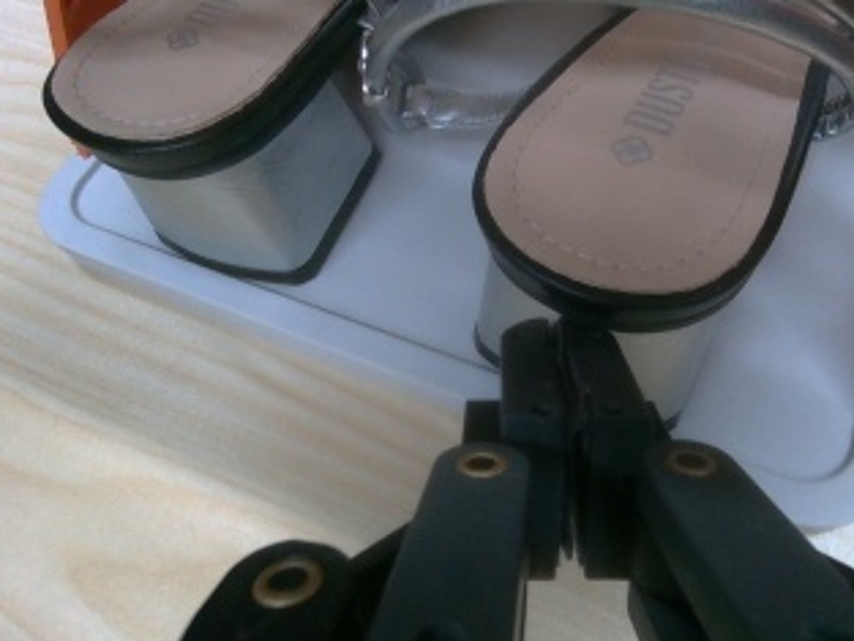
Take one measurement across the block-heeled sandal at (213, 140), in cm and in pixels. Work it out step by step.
Actual size ≈ 7.1 cm
Endpoints: (75, 140), (369, 140)
Size in the image = 369 − 75 = 294 px
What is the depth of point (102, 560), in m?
0.141
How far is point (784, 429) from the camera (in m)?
0.132
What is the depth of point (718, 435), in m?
0.133
